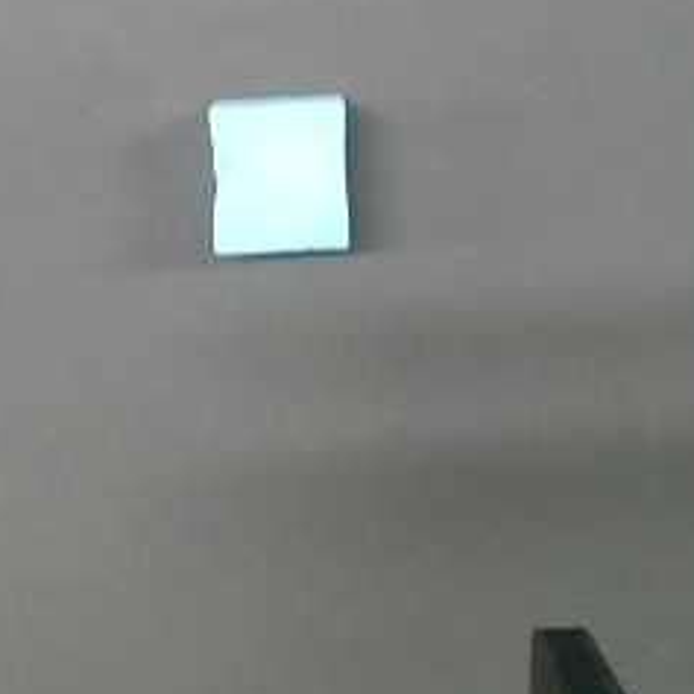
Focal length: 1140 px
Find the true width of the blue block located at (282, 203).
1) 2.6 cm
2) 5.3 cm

2)

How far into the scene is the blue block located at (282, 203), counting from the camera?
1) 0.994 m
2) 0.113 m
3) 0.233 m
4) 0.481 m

4)

